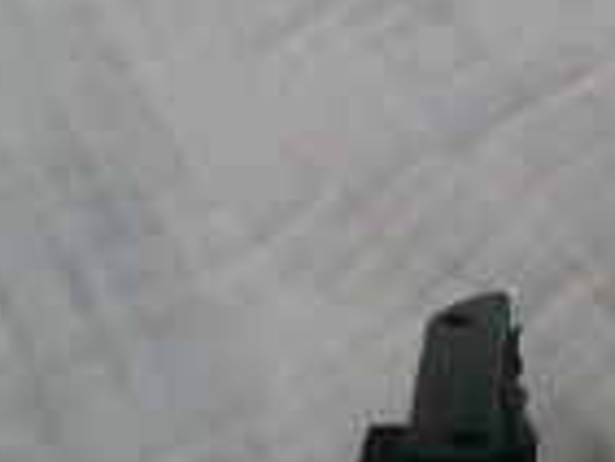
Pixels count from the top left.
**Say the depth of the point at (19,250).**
15.0 cm

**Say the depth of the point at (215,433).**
13.0 cm

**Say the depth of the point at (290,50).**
15.8 cm

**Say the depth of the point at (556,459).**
11.9 cm

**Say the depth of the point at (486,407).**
7.8 cm

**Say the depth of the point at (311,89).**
15.4 cm

